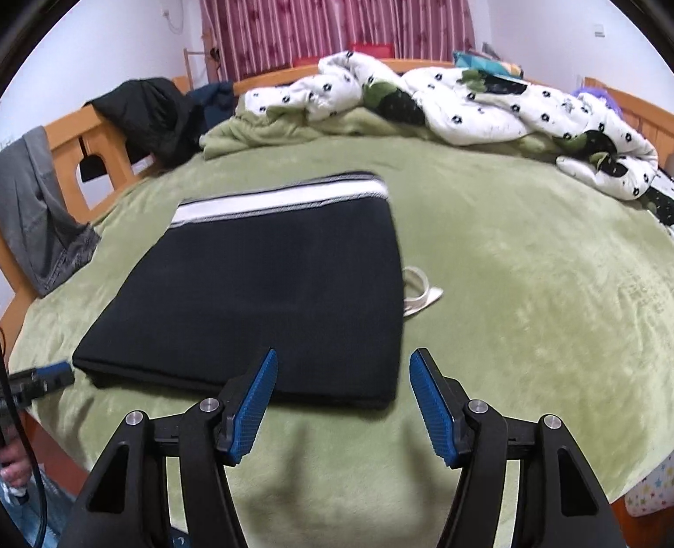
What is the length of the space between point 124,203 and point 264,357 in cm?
87.3

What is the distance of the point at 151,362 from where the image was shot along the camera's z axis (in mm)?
167

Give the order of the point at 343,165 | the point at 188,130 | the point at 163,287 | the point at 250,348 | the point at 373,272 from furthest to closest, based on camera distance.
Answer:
the point at 188,130
the point at 343,165
the point at 163,287
the point at 373,272
the point at 250,348

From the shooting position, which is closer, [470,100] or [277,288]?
[277,288]

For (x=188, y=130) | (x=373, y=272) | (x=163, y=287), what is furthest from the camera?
(x=188, y=130)

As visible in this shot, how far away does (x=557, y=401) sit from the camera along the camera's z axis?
5.33 inches

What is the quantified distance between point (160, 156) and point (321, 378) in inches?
40.11

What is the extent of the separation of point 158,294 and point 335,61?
2.650ft

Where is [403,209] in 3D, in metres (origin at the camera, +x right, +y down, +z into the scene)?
(0.093, -0.091, 0.363)

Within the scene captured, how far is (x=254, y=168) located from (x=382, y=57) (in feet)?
6.225

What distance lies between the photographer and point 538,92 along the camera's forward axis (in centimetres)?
45.8

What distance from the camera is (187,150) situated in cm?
87.1

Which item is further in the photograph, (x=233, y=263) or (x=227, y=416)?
(x=233, y=263)

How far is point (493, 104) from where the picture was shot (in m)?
0.532

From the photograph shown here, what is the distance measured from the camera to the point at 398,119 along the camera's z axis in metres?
0.650

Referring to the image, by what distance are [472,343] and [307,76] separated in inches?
43.70

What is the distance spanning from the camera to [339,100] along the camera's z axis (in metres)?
0.650

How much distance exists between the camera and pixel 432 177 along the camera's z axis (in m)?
0.440

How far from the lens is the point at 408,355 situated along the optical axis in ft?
0.633

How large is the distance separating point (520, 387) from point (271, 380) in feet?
0.578

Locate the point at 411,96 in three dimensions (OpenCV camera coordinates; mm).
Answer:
(204, -499, 614)

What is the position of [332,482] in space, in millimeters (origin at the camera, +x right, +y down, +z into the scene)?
(-4, 128, 130)

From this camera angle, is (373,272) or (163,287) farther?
(163,287)
